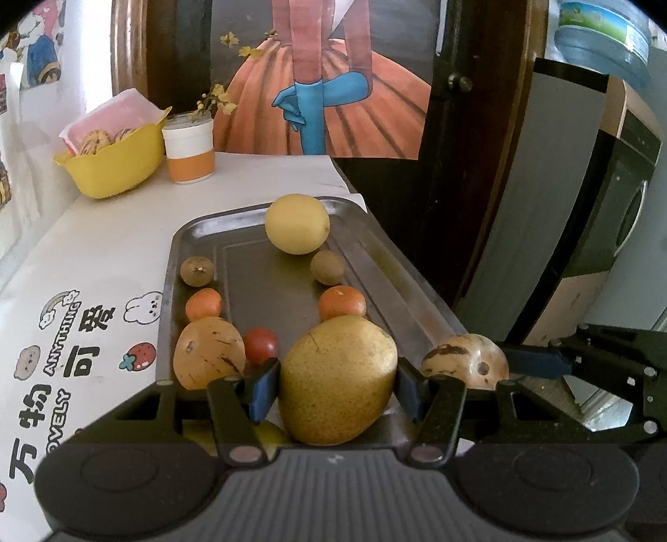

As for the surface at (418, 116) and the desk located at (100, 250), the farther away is the surface at (418, 116).
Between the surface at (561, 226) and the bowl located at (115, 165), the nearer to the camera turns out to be the bowl located at (115, 165).
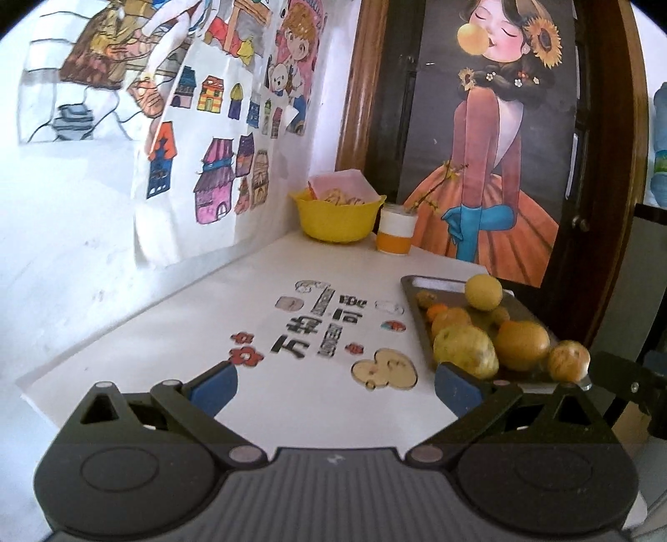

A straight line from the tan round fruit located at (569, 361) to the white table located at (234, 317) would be 35.5 cm long.
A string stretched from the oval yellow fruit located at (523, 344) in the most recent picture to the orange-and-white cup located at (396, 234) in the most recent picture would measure 41.9 cm.
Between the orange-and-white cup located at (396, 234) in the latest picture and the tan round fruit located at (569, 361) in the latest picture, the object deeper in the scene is the orange-and-white cup.
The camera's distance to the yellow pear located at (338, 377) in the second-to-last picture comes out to 12.0 cm.
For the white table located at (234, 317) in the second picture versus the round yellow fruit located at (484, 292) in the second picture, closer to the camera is the white table.
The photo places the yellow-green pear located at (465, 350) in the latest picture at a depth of 23.8 cm.
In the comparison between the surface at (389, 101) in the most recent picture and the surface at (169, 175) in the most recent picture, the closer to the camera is the surface at (169, 175) in the most recent picture.
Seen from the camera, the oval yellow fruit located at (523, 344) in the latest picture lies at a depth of 26.5 cm.
